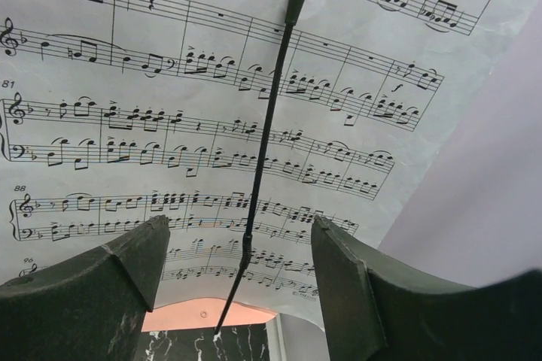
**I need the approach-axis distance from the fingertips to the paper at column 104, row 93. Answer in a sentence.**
In the gripper's forward direction, the gap from the tips to the paper at column 104, row 93 measures 2.4 cm.

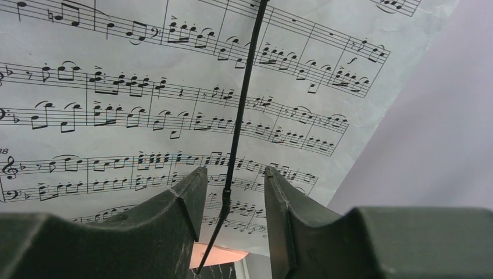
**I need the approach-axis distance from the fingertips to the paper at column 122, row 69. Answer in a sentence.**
In the gripper's forward direction, the gap from the tips to the paper at column 122, row 69 measures 1.0 cm.

